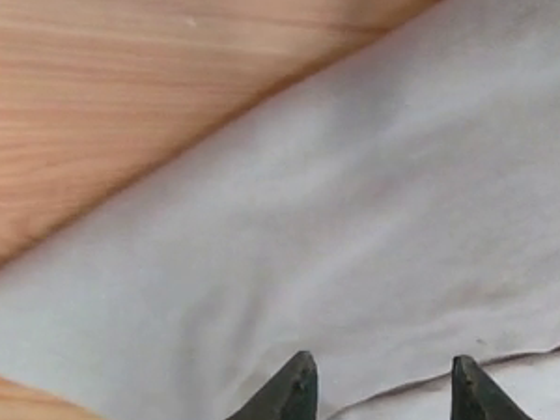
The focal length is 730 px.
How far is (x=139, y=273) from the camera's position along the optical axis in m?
0.23

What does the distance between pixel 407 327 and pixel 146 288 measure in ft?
0.28

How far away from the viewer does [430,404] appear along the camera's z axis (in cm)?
25.2

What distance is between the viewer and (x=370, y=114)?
17.8 centimetres

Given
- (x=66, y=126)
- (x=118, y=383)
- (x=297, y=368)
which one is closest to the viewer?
(x=297, y=368)

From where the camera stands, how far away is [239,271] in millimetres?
224

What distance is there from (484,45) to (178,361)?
15.8cm

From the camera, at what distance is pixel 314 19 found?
164 millimetres

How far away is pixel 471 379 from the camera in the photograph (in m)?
0.12

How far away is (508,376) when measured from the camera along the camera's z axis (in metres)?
0.23

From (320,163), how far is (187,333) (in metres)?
0.09

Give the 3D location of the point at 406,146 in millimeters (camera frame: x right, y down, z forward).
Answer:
(32, -16, 184)

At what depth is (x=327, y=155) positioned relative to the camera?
0.621ft

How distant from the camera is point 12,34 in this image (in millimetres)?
178

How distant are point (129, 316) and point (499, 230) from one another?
0.406 feet

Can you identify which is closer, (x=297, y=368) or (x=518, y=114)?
(x=297, y=368)

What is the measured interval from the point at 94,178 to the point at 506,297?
0.12 m

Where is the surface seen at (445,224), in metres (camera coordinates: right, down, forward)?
(0.046, 0.004, 0.200)

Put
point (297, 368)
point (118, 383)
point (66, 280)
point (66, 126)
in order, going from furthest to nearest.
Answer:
point (118, 383) → point (66, 280) → point (66, 126) → point (297, 368)

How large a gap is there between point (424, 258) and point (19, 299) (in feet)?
0.43

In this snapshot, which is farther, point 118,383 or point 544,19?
point 118,383

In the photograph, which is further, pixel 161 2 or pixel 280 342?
pixel 280 342

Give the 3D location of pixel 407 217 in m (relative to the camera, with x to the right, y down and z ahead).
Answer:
(0.036, 0.002, 0.200)
